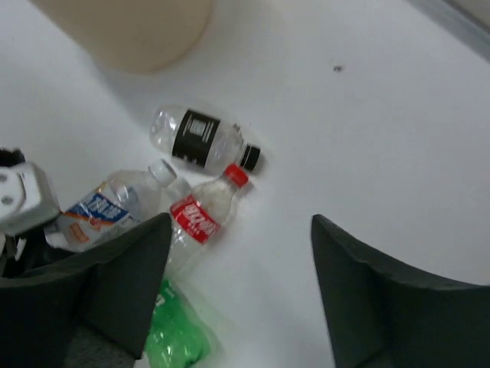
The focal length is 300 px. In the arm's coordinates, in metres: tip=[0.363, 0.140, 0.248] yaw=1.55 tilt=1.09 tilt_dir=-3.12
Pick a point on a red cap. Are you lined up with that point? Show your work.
Red cap: pixel (233, 172)
Spot straight below the gripper: (261, 236)
Offset right in the image ≈ -0.031 m
Offset up in the image ≈ 0.073 m
Image right, in the arm's axes = (cos(yaw), sin(yaw)) = (cos(1.55), sin(1.55)) = (0.021, 1.000)
Image up, in the arm's axes = (-sin(yaw), cos(yaw)) = (-1.000, 0.021)
Move = offset right × image right + offset up × image up = -0.031 × (0.021, 1.000) + 0.073 × (-1.000, 0.021) = (-0.074, -0.029) m
Goal = tip + move = (0.363, 0.140) + (-0.074, -0.029) = (0.289, 0.111) m
Distance to move = √((-0.074)² + (-0.029)²) = 0.079 m
Lined up (within 0.02 m)? 0.079 ≥ 0.02, so no
